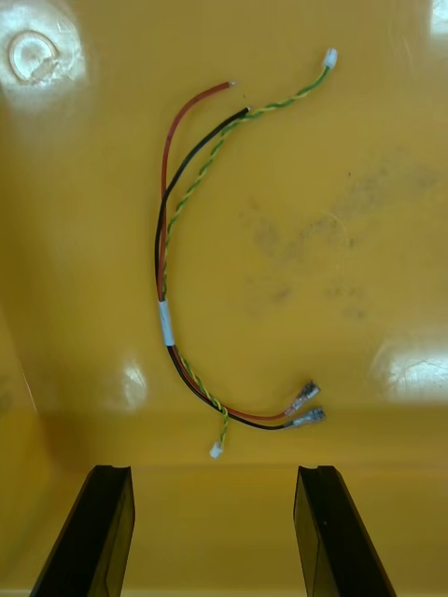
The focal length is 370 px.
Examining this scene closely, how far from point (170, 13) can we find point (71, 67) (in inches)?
1.63

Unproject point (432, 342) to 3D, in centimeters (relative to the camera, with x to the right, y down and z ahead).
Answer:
(10.6, 2.2, 17.8)

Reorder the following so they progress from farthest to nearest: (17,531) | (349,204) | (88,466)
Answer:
(88,466) > (17,531) > (349,204)

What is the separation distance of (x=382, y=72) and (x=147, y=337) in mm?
148

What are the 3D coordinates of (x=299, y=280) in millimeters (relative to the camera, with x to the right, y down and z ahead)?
(38, -8, 168)

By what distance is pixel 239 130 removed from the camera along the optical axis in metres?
0.14

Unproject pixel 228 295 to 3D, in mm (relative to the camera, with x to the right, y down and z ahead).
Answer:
(6, -1, 172)

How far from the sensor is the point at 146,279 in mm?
171

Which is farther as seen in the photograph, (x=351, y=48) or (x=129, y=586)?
(x=129, y=586)

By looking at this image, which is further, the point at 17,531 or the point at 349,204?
the point at 17,531

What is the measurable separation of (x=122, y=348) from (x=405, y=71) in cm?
16.8

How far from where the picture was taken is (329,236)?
159 mm

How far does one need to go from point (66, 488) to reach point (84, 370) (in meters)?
0.08

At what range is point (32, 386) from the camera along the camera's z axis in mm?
201

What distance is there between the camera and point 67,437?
215mm

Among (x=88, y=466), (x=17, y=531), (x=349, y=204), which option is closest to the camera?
(x=349, y=204)

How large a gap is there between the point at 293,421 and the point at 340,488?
0.11 m

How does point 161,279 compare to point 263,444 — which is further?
point 263,444

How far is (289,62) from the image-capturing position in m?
0.13

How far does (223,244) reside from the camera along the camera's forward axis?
16.2 cm

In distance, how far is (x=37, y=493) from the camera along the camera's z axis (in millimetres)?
207

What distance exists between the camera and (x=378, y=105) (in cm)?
13.8

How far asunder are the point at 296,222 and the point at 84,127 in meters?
0.09
